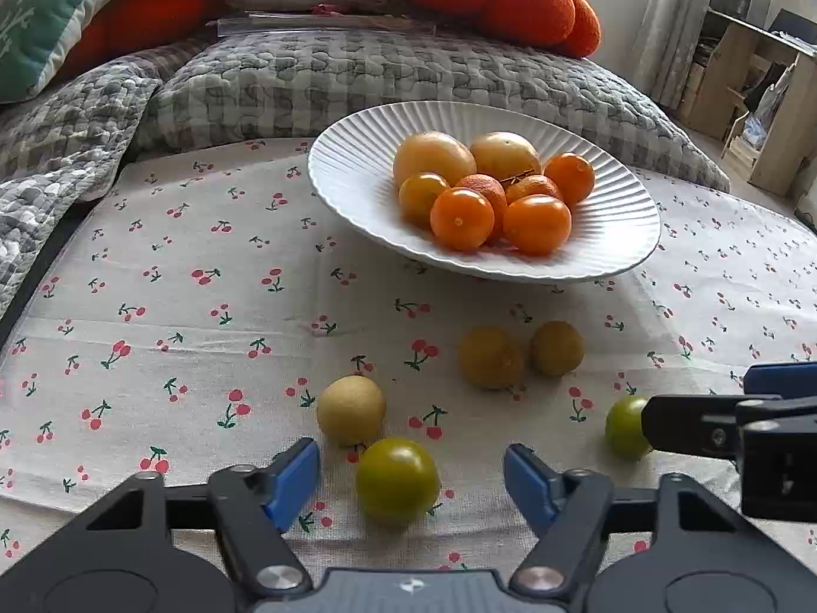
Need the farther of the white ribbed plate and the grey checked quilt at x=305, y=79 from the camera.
the grey checked quilt
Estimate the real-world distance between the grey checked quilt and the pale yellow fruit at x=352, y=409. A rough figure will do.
11 in
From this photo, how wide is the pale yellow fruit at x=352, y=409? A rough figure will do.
1 in
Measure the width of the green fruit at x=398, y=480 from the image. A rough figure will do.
1 in
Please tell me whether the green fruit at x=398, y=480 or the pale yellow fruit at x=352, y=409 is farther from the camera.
the pale yellow fruit
